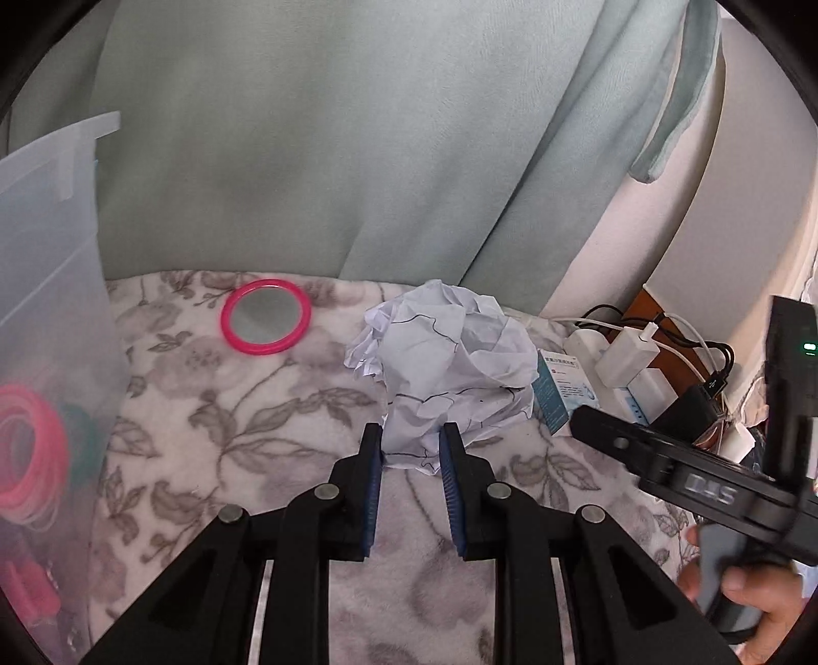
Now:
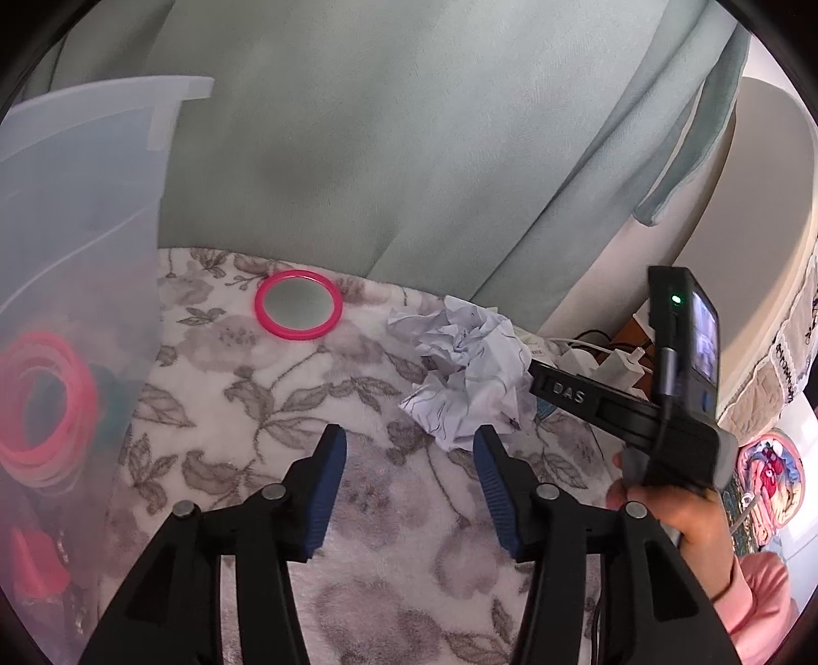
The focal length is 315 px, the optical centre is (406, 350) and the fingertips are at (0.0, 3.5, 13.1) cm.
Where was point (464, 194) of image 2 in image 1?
[426, 173]
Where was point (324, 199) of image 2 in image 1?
[279, 202]
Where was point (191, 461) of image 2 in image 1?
[158, 491]
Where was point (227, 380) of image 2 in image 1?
[191, 406]
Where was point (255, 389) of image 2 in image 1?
[219, 413]
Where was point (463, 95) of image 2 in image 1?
[410, 66]
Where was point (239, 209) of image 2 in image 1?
[198, 227]
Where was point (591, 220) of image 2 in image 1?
[581, 184]
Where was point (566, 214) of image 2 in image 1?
[550, 180]
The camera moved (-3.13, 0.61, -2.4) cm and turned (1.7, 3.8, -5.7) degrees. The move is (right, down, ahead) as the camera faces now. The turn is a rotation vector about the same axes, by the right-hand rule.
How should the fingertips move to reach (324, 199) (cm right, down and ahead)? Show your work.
Same point in image 1: (279, 202)
Lens distortion: too large to triangulate
Depth by eye ≈ 22.1 cm
Right of the camera ≈ -6.5 cm
Down from the camera ≈ -11.9 cm
From the fingertips = (right, down, depth) - fingertips = (-6.5, -11.9, 22.1) - (0.0, 3.5, 13.1) = (-6.5, -15.4, 9.0) cm
Between the fingers? no
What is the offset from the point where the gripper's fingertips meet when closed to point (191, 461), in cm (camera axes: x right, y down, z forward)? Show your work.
Same point in image 1: (158, 491)
Lens distortion: too large to triangulate
Depth by eye ≈ 12.4 cm
Right of the camera ≈ -10.8 cm
Down from the camera ≈ 5.6 cm
From the fingertips = (right, down, depth) - fingertips = (-10.8, 5.6, 12.4) - (0.0, 3.5, 13.1) = (-10.8, 2.1, -0.7) cm
Between the fingers? no
